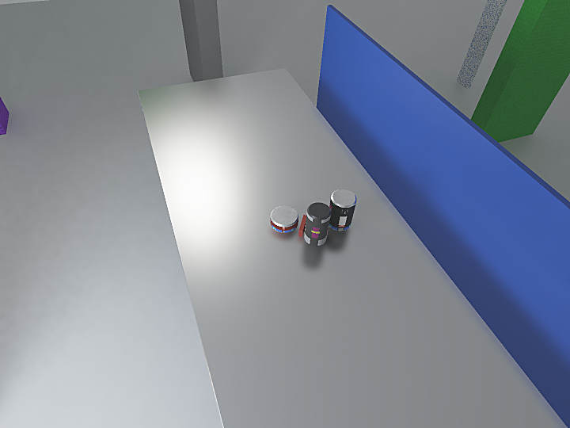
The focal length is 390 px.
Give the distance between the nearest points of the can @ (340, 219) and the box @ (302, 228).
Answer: ~6.1 cm
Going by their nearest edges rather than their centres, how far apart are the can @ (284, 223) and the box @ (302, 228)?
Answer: ~1.0 cm
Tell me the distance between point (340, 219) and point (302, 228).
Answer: ~11.6 cm
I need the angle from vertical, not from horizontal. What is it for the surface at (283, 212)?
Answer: ~90 deg
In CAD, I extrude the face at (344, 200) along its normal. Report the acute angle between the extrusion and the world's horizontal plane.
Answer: ~90 deg
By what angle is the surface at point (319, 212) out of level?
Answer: ~0 deg
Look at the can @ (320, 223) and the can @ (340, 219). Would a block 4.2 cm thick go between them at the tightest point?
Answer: no
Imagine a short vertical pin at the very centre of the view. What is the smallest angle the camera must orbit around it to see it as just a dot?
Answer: ~43 deg
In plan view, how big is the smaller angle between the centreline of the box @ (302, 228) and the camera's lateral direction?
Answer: ~76 deg
